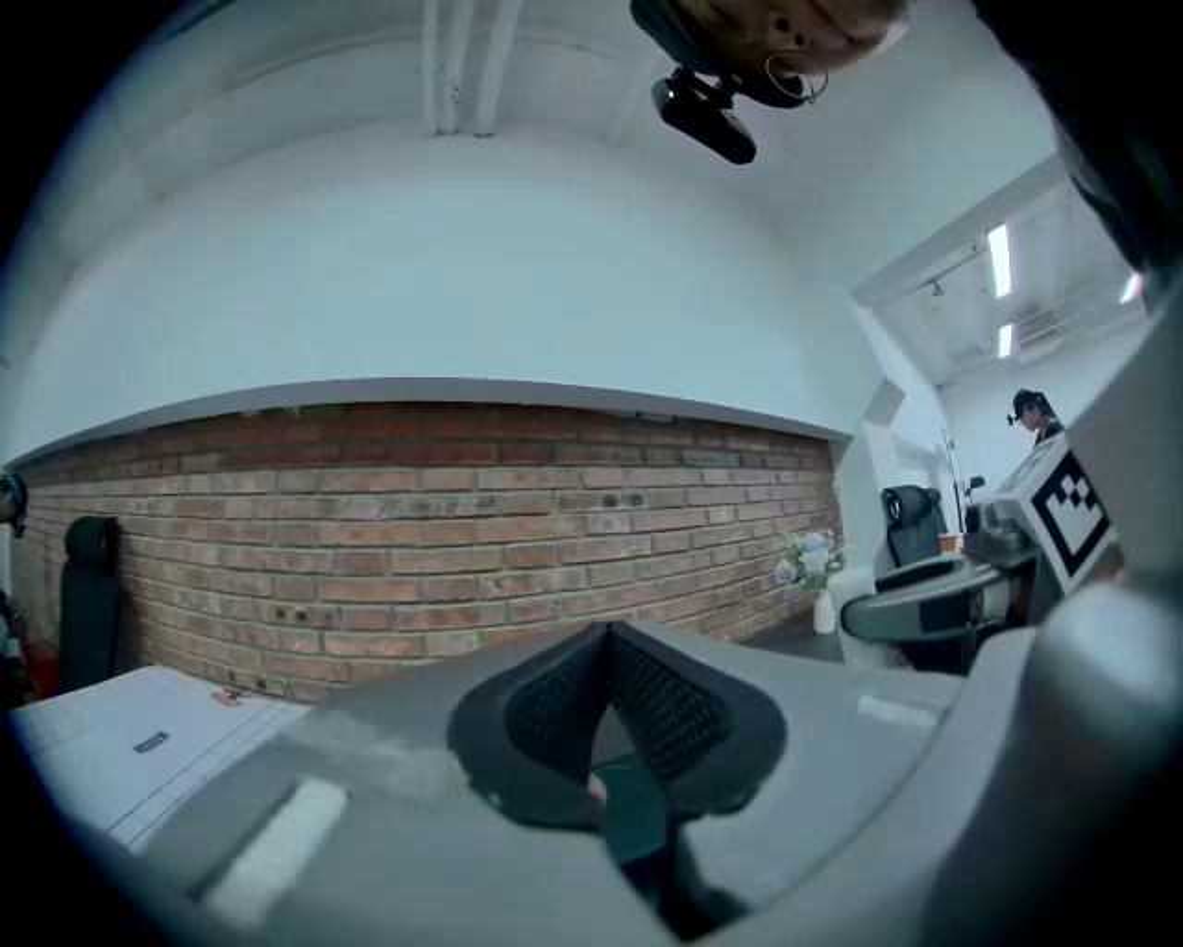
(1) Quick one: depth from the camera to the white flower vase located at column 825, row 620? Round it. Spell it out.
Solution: Twenty-three inches.
